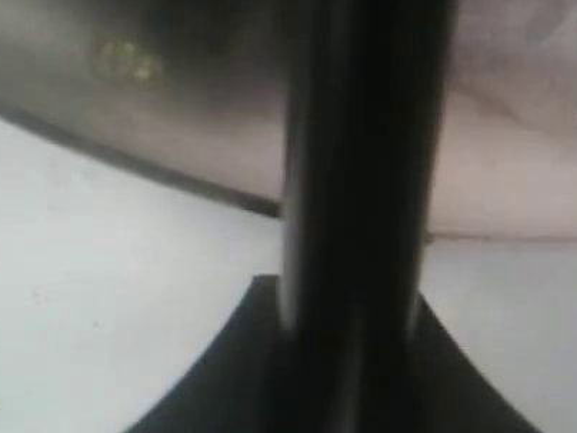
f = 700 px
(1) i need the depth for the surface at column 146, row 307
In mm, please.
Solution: It's about 152mm away.
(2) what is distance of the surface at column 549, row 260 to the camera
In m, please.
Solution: 0.147m or so.
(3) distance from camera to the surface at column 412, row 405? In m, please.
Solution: 0.093m, roughly.
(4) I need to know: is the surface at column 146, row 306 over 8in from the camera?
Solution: nope
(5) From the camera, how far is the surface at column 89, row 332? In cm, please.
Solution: Looks like 15.6cm.
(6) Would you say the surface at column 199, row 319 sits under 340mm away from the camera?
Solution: yep
